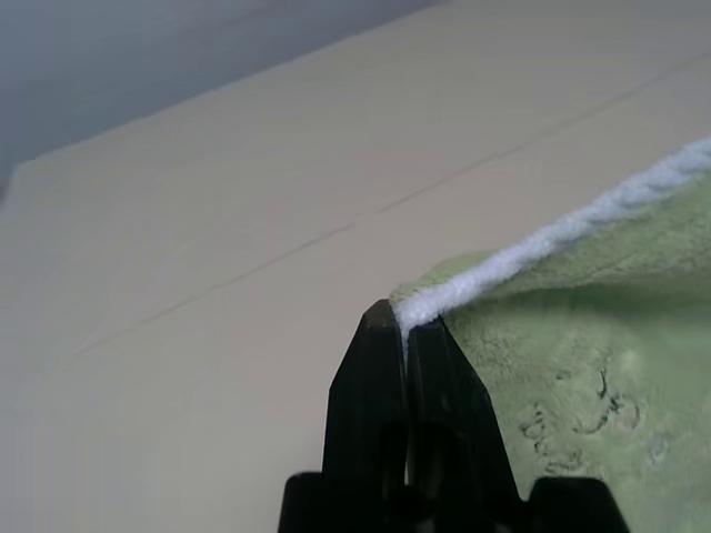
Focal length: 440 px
1. How far is the point at x=146, y=317 from where the picture was taken? Give it in cm. Return JSON.
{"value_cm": 40.0}
2. Let me know the depth of the point at x=113, y=483. Give it in cm. Return JSON.
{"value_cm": 29.6}
3. Which has the lower depth value, the point at x=463, y=173 or the point at x=166, y=510? Return JSON.
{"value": "point at x=166, y=510"}
